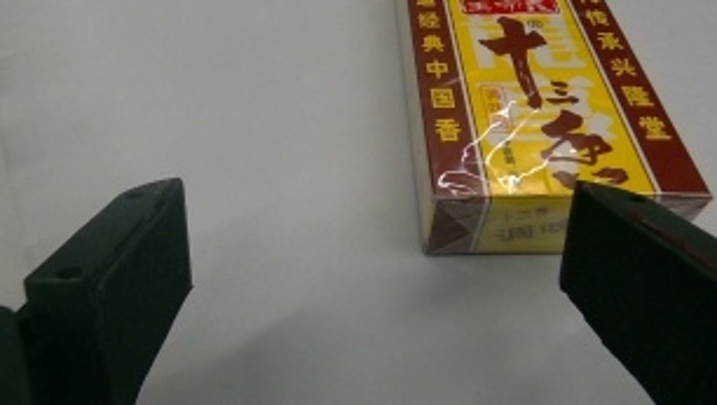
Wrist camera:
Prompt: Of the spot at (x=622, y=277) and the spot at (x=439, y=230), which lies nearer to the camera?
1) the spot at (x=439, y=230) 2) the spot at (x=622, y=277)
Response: 2

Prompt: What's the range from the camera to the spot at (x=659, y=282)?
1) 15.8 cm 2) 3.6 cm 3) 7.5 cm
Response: 3

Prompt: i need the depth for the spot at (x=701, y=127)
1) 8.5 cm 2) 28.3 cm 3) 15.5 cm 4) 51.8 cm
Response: 3

